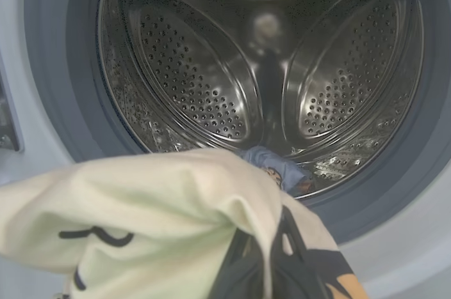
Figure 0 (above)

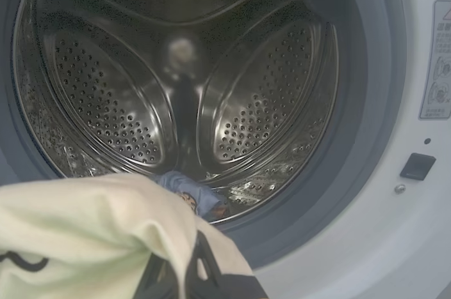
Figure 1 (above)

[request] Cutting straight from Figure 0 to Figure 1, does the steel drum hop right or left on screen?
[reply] Left
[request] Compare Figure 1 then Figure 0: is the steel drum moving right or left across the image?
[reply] Right
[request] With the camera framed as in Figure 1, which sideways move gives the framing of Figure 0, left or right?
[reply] Left
